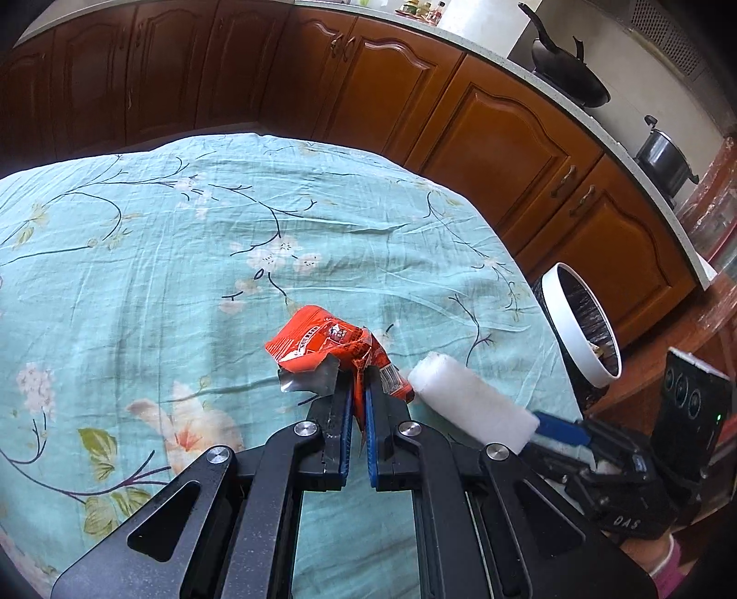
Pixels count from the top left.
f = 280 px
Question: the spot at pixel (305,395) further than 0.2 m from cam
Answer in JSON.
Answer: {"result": false}

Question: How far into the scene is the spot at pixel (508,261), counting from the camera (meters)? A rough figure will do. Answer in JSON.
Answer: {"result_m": 0.34}

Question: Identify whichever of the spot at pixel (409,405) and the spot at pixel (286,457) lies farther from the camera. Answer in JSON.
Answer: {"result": "spot at pixel (409,405)"}

